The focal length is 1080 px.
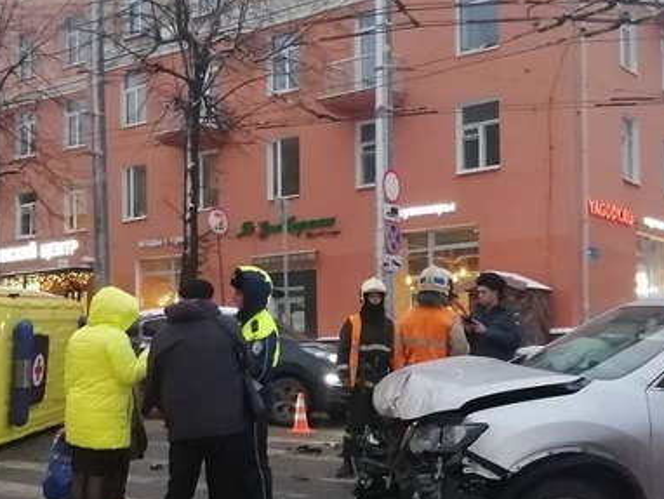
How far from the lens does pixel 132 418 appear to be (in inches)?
256

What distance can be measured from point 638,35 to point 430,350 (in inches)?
812

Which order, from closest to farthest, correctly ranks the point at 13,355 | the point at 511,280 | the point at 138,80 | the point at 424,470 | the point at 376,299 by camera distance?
the point at 424,470 < the point at 376,299 < the point at 13,355 < the point at 511,280 < the point at 138,80

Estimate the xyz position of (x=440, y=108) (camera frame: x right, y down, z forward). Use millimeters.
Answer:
(2466, -3187, 24937)

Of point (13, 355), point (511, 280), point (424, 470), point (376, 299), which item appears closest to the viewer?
point (424, 470)

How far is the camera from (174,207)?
28.9 m

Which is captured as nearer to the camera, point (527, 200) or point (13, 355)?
point (13, 355)

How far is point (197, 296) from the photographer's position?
6179 millimetres

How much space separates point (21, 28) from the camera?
28762 mm

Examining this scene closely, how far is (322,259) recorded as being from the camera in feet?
87.9

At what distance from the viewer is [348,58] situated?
2586cm

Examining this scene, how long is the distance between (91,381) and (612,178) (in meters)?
20.3

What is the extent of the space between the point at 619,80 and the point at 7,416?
59.5 feet

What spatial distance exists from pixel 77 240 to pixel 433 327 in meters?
25.6

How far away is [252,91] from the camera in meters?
28.2

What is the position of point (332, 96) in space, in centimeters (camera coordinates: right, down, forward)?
(1, -358, 2571)

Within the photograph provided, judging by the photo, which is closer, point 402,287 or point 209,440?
point 209,440

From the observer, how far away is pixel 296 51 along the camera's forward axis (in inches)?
1027

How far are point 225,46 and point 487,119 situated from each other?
6.04m

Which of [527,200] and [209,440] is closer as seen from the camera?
[209,440]

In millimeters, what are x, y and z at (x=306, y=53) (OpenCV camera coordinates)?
(-610, -4681, 26240)

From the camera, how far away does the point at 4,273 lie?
34.1 m

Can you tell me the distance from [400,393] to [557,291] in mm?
17721
